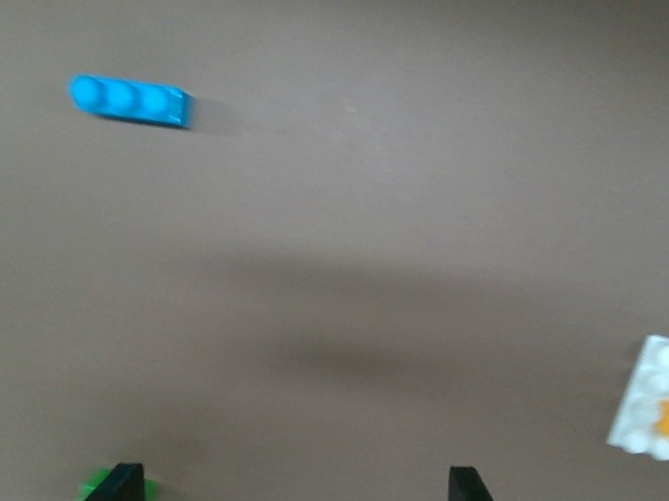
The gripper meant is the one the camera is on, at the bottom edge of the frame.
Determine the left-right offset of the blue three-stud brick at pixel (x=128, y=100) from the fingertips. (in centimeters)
17.1 cm left.
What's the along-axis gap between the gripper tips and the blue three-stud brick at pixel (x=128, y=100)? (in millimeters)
About 310 mm.
